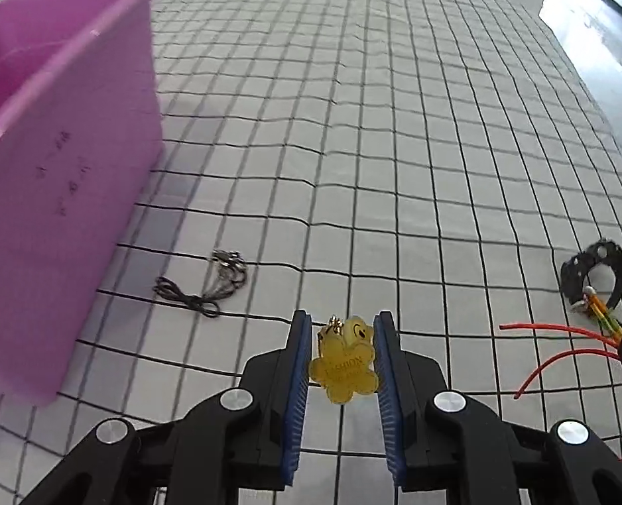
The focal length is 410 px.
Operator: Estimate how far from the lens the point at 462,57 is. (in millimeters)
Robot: About 559 millimeters.
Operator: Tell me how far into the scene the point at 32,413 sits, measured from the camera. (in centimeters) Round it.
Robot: About 25 centimeters.
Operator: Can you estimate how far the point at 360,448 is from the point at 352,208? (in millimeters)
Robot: About 210 millimeters.
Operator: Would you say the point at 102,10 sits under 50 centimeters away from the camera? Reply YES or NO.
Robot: YES.
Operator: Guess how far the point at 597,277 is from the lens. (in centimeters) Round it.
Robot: About 33 centimeters.
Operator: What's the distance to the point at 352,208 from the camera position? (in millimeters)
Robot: About 369 millimeters.
